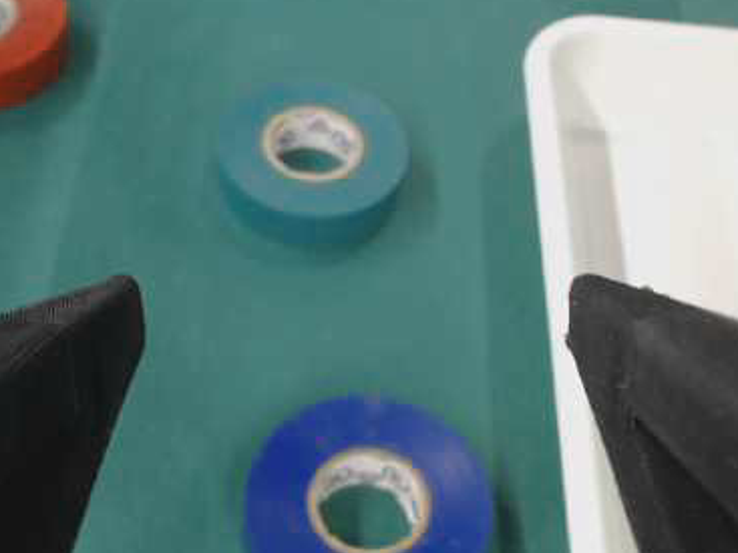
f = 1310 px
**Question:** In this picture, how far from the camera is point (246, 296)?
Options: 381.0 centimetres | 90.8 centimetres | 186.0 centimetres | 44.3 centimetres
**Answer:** 44.3 centimetres

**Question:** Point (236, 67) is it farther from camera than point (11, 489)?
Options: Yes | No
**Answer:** Yes

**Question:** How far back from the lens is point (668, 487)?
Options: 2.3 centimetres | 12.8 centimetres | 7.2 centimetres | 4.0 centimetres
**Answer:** 12.8 centimetres

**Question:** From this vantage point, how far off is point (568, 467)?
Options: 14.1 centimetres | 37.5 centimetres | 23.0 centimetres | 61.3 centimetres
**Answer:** 37.5 centimetres

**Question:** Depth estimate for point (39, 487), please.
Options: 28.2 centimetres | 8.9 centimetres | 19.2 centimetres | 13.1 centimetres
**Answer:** 13.1 centimetres

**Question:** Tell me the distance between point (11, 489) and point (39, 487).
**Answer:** 0.3 centimetres

